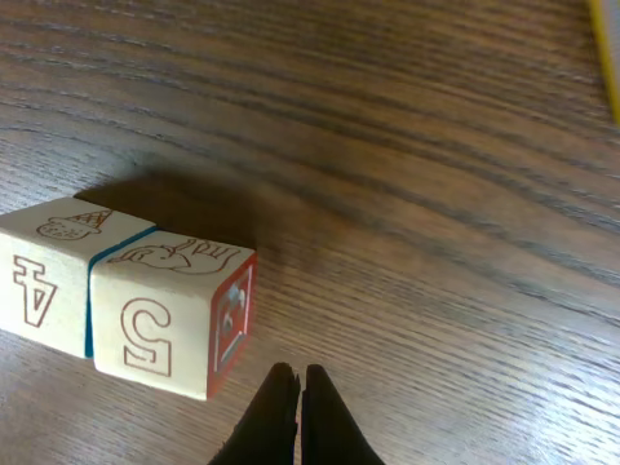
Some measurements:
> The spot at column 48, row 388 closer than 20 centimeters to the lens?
yes
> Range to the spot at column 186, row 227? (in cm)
12.0
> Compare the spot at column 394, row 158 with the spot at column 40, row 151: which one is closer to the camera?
spot at column 394, row 158
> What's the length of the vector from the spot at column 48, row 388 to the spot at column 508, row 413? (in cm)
15.5
